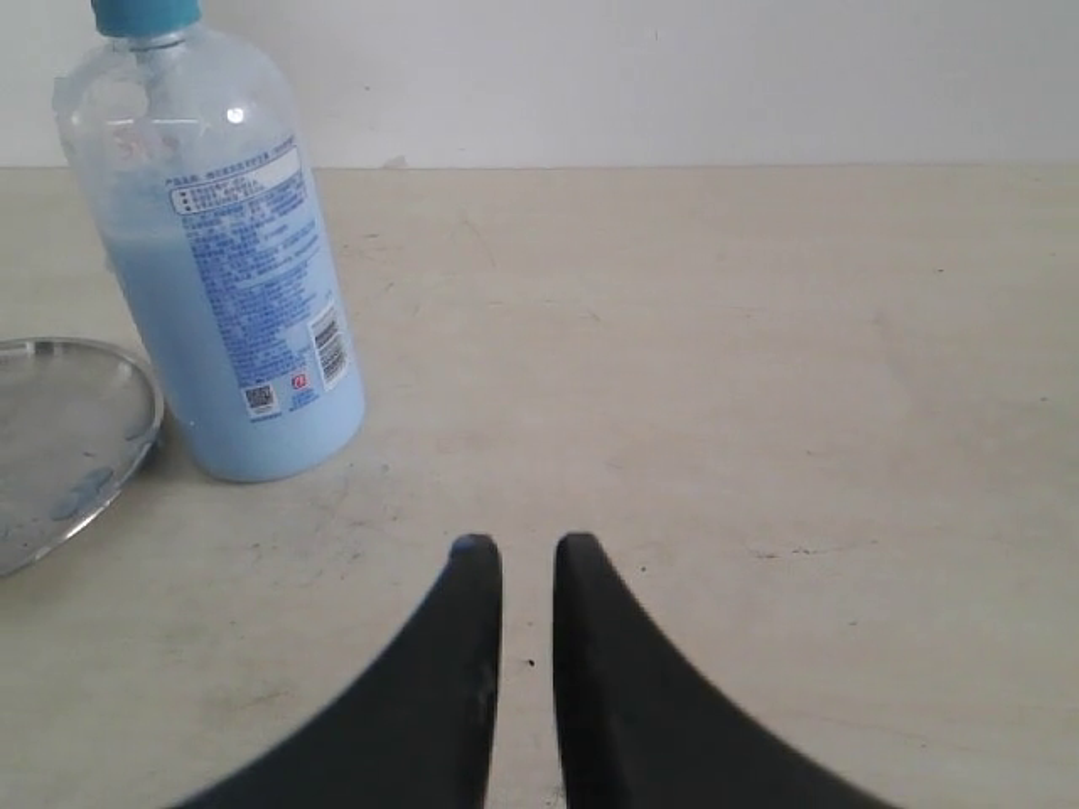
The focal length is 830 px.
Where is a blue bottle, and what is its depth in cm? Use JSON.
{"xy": [230, 270], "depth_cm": 32.7}
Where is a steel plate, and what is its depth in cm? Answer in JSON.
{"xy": [59, 444], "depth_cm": 42.0}
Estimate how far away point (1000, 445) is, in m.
0.382
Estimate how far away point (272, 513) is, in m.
0.377
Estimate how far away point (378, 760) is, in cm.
6.5
